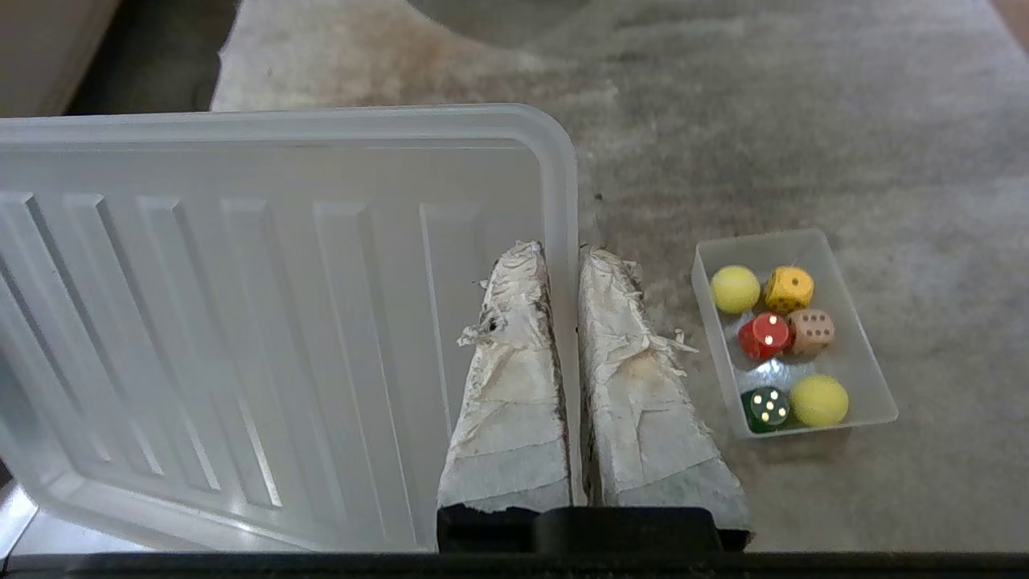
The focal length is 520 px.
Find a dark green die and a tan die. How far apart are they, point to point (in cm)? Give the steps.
Dark green die: at (765, 408), depth ≈ 64.2 cm
Tan die: at (810, 333), depth ≈ 68.0 cm
Gap across the image ≈ 11.9 cm
Depth gap = 68.0 - 64.2 = 3.8 cm
Distance = √(gap across the image² + depth gap²) = √(11.9² + 3.8²) = 12.5 cm
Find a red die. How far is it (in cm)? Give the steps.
Location: (764, 336)
Edge pixels: (744, 351), (786, 322)
Size in the image = √((786 - 744)² + (351 - 322)²) = 51 px
Physical size ≈ 6.5 cm
Distance = focal length × physical size / size in the image = 520 × 6.5 / 51 = 66.3 cm
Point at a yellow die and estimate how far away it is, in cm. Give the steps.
Location: (788, 289)
Edge pixels: (781, 314), (797, 266)
Size in the image = √((797 - 781)² + (314 - 266)²) = 51 px
Physical size ≈ 6.9 cm
Distance = focal length × physical size / size in the image = 520 × 6.9 / 51 = 70.4 cm
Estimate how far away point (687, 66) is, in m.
0.98
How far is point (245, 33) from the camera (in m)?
1.11
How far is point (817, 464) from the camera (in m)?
0.66
